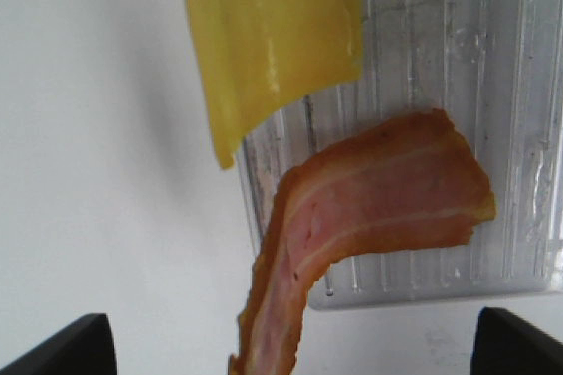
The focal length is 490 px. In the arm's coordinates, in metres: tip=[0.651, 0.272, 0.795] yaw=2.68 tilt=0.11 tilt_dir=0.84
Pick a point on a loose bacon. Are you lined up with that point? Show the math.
Loose bacon: at (365, 213)
Where the gripper would land: (294, 294)
Offset right in the image ≈ 0.024 m
Offset up in the image ≈ 0.008 m
Image right, in the arm's axes = (cos(yaw), sin(yaw)) = (cos(2.68), sin(2.68)) = (-0.895, 0.445)
Image up, in the arm's axes = (-sin(yaw), cos(yaw)) = (-0.445, -0.895)
Move = offset right × image right + offset up × image up = 0.024 × (-0.895, 0.445) + 0.008 × (-0.445, -0.895) = (-0.025, 0.004) m
Goal = tip + move = (0.651, 0.272) + (-0.025, 0.004) = (0.626, 0.276) m
Length of the move = √((-0.025)² + 0.004²) = 0.025 m
Lined up (within 0.02 m)? 0.025 ≥ 0.02, so no
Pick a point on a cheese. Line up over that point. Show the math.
Cheese: at (267, 51)
Where the gripper would land: (294, 294)
Offset right in the image ≈ -0.008 m
Offset up in the image ≈ 0.064 m
Image right, in the arm's axes = (cos(yaw), sin(yaw)) = (cos(2.68), sin(2.68)) = (-0.895, 0.445)
Image up, in the arm's axes = (-sin(yaw), cos(yaw)) = (-0.445, -0.895)
Move = offset right × image right + offset up × image up = -0.008 × (-0.895, 0.445) + 0.064 × (-0.445, -0.895) = (-0.021, -0.061) m
Goal = tip + move = (0.651, 0.272) + (-0.021, -0.061) = (0.630, 0.211) m
Length of the move = √((-0.021)² + (-0.061)²) = 0.065 m
Lined up before the move (within 0.02 m)? 0.065 ≥ 0.02, so no
